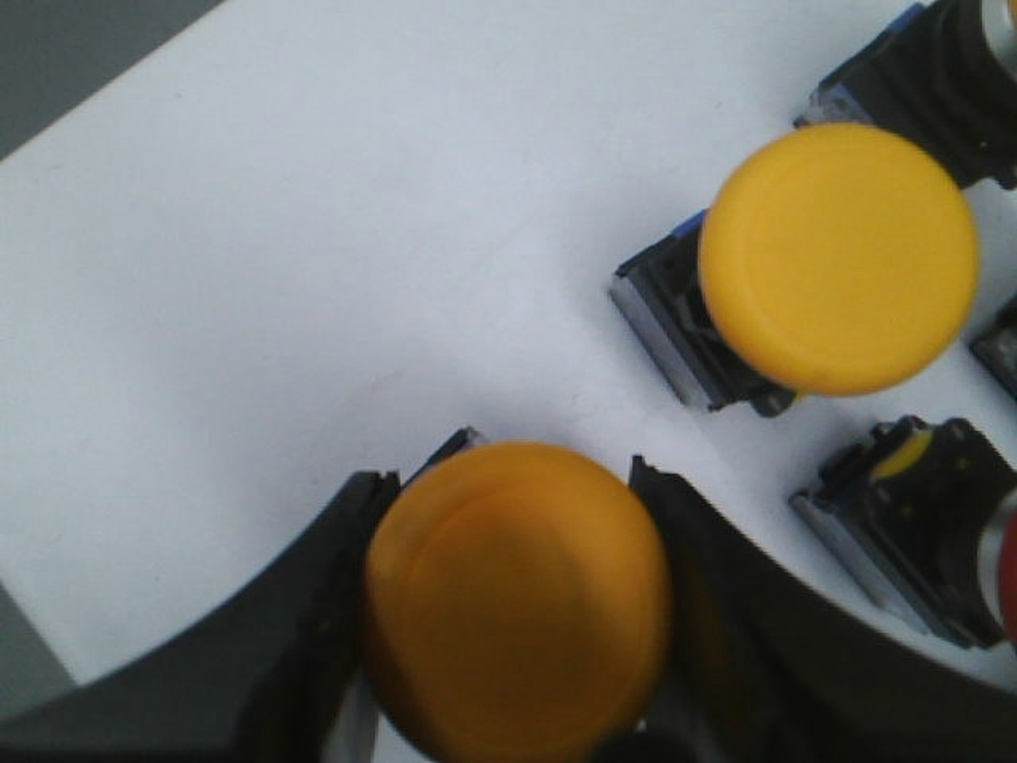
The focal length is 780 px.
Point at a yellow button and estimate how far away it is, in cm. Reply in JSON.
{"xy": [838, 250], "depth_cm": 10.8}
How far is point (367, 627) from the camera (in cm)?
9.4
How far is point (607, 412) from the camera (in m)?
0.182
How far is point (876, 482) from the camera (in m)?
0.143
